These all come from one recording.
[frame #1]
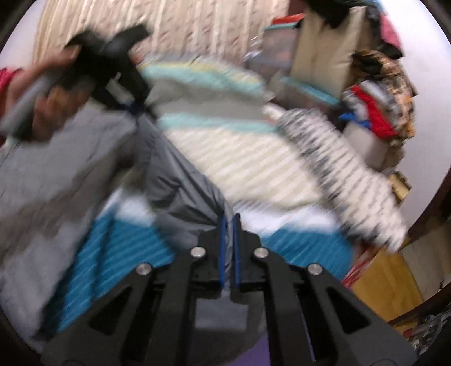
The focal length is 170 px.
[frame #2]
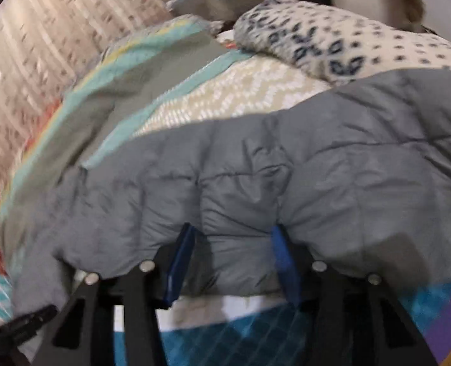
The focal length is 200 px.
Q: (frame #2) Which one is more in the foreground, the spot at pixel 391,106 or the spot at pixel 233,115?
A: The spot at pixel 391,106
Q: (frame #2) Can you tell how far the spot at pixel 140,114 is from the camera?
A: About 36.2 centimetres
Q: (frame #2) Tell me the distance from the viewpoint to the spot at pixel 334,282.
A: About 6.2 centimetres
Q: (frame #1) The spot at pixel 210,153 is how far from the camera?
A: About 34.1 centimetres
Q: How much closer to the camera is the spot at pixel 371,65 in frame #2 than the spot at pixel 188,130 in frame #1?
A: 32.5 centimetres
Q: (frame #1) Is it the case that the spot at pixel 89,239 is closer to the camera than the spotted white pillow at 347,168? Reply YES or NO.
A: YES
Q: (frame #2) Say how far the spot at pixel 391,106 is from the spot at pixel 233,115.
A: About 15.1 centimetres
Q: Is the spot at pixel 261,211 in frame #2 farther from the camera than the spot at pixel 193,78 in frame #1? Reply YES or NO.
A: NO
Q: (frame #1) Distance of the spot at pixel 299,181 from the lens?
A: About 30.3 centimetres
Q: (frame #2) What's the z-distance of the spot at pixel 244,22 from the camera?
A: About 25.1 centimetres
